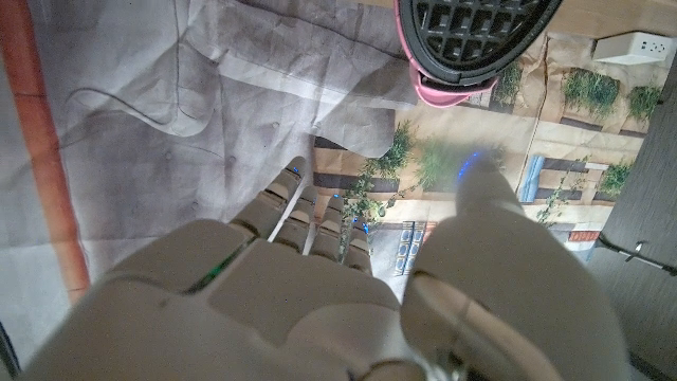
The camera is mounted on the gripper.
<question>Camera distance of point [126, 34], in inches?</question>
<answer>14.6 inches</answer>
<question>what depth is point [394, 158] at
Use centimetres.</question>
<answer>51.4 centimetres</answer>
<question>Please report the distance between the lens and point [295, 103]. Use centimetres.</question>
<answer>46.0 centimetres</answer>
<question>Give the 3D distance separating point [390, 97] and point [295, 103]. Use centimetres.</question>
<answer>19.5 centimetres</answer>
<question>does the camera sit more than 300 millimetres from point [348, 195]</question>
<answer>Yep</answer>
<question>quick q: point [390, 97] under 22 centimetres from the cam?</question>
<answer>Nope</answer>
